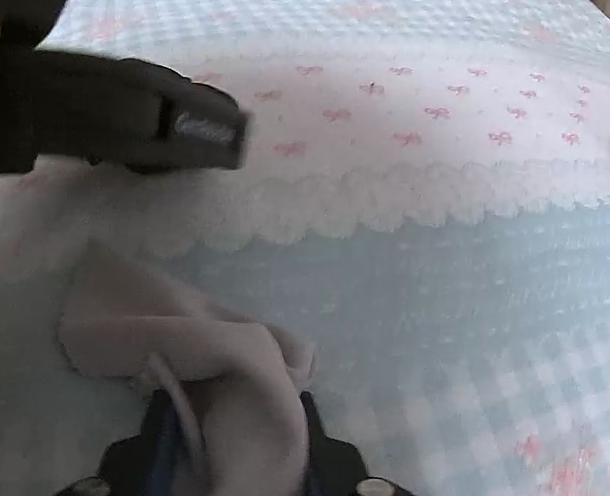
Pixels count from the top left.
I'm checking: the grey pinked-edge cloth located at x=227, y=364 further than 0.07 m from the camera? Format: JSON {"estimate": true}
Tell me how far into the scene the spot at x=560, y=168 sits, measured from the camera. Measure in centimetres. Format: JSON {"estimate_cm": 20.5}
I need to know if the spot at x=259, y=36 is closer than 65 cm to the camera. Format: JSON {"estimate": true}
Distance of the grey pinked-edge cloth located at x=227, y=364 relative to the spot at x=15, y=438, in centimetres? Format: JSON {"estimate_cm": 6.5}
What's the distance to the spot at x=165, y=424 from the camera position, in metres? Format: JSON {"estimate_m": 0.091}
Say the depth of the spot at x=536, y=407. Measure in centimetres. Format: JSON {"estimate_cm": 11.6}
